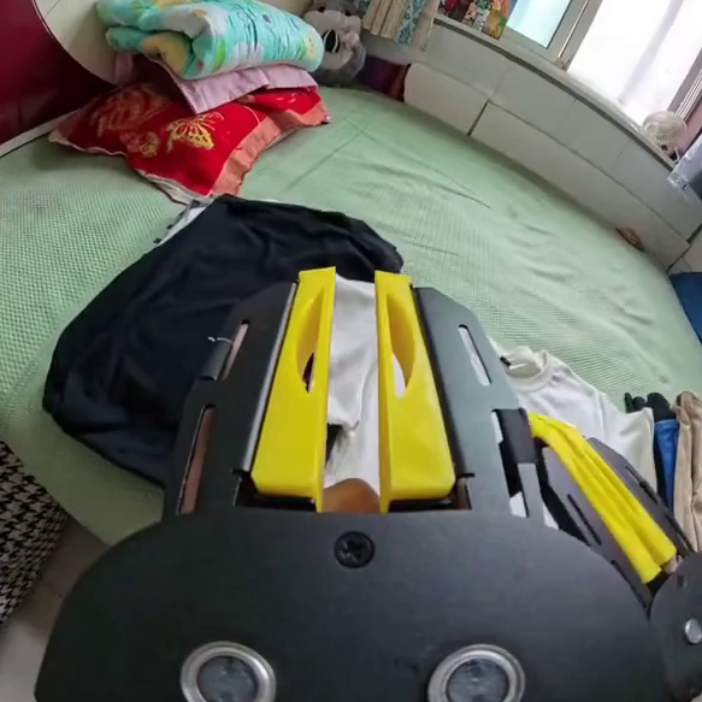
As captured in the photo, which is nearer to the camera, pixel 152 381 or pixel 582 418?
pixel 152 381

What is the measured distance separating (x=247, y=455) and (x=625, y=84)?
222.6 cm

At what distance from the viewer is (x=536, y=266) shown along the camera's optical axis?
757 millimetres

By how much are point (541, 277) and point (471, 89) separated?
1.048 metres

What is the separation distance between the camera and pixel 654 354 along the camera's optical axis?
2.375 ft

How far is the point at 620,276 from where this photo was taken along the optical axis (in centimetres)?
95.7

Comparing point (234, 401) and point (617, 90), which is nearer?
point (234, 401)

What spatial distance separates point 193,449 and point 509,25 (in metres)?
1.994

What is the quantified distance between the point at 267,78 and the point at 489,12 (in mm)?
1214

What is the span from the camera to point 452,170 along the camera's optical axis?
95.5cm

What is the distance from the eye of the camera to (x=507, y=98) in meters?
1.113

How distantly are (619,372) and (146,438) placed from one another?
0.854 m

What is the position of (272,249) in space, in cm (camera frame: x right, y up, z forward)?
(-10.3, 12.9, 41.7)

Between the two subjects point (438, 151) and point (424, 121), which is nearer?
point (438, 151)

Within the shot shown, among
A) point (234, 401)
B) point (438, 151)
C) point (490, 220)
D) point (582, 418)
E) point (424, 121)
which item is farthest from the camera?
point (424, 121)

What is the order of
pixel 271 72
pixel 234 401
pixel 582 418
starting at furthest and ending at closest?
1. pixel 271 72
2. pixel 582 418
3. pixel 234 401

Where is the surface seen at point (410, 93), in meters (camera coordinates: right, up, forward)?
(0.266, 1.148, 1.217)

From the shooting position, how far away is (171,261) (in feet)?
1.136

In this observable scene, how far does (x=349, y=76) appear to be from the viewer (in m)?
1.085

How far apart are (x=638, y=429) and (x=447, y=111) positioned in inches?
56.91

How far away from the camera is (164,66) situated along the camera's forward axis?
432 millimetres

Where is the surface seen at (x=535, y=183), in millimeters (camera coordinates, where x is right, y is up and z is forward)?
(804, 697, 1205)

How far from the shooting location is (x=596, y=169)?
1183mm
